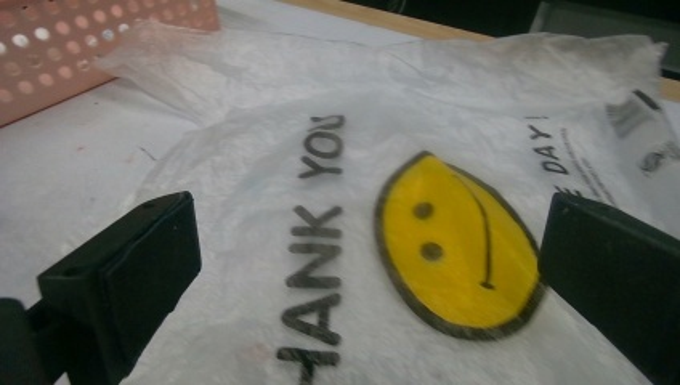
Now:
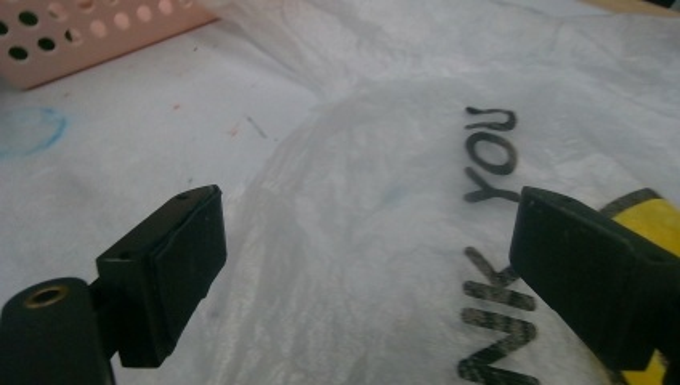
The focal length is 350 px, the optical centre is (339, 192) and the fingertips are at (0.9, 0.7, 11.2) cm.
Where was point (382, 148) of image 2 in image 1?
[241, 152]
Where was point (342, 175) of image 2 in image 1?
[208, 174]
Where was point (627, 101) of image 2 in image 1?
[426, 98]
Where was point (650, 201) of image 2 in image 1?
[425, 158]
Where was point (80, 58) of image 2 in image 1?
out of view
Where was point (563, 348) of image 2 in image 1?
[359, 258]
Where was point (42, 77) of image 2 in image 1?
out of view
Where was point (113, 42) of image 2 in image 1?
[18, 106]
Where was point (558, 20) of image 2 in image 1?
[377, 48]
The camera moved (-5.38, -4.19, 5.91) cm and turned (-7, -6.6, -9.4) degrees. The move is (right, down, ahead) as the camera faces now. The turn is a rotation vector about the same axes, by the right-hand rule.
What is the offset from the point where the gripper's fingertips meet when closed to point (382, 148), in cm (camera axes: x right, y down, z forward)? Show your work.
Match in image 1: (241, 152)
Lens distortion: small
Corrected for the turn = (241, 152) rotated by (7, 6.6, 9.4) degrees = (293, 97)
Shift in x = 293 − 382 = -89 px
Pixels from centre = 293 − 339 = -46 px
Depth = (focal length × move right − pixels from centre × move ahead) / shift = (350 × (-5.38) − (-46) × 5.91) / (-89) = (-1883 − (-271.86)) / (-89) = -1611.14 / (-89) = 18.1 cm
Right of the camera = (x − centre x) × depth / focal length = (382 − 339) × 18.1 / 350 = 2.2 cm
Down from the camera = (y − centre y) × depth / focal length = (148 − 192) × 18.1 / 350 = -2.3 cm
Offset = (right, down, depth) − fingertips = (2.2, -2.3, 18.1) − (0.9, 0.7, 11.2) = (1.3, -3.0, 6.9) cm
Is that point where the fingertips would close? no
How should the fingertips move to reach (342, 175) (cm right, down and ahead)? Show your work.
Match in image 1: (208, 174)
Lens distortion: small
Corrected for the turn = (208, 174) rotated by (7, 6.6, 9.4) degrees = (258, 114)
Shift in x = 258 − 342 = -84 px
Pixels from centre = 258 − 339 = -81 px
Depth = (focal length × move right − pixels from centre × move ahead) / shift = (350 × (-5.38) − (-81) × 5.91) / (-84) = (-1883 − (-478.71)) / (-84) = -1404.29 / (-84) = 16.7 cm
Right of the camera = (x − centre x) × depth / focal length = (342 − 339) × 16.7 / 350 = 0.1 cm
Down from the camera = (y − centre y) × depth / focal length = (175 − 192) × 16.7 / 350 = -0.8 cm
Offset = (right, down, depth) − fingertips = (0.1, -0.8, 16.7) − (0.9, 0.7, 11.2) = (-0.8, -1.5, 5.5) cm
Is that point where the fingertips would close? no
